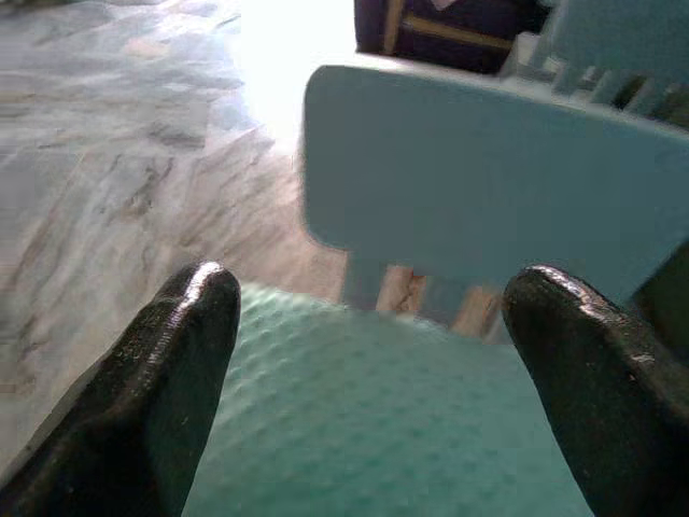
range the surface at [407, 293] to the surface at [315, 299]: 612 mm
nearer of the surface at [348, 238] and the surface at [202, 156]: The surface at [348, 238]
sensor-to-surface at [122, 185] distance: 1151 mm
